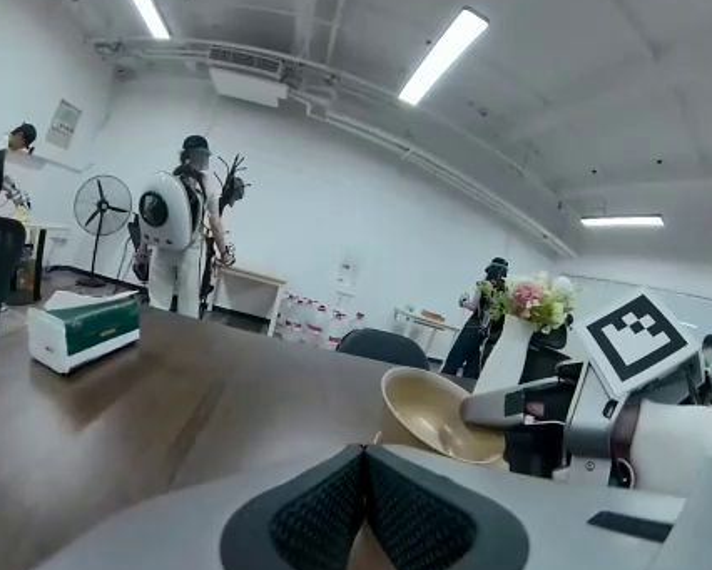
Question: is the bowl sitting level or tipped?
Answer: tipped to one side

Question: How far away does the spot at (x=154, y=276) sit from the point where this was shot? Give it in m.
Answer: 1.39 m

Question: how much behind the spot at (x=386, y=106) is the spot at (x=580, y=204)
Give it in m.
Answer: 0.72 m

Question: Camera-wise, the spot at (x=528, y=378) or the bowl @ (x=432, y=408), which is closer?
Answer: The bowl @ (x=432, y=408)

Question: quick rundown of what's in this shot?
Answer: A wide-angle view over a dark table with a green and white box on the left and a tan bowl held by another gripper on the right, with people wearing gear and a fan in the white room behind.

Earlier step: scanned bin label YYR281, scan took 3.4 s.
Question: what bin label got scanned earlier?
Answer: YYR281

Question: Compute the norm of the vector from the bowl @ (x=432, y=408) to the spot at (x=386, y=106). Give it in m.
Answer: 3.55 m

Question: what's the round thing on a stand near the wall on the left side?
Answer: It's a standing fan.

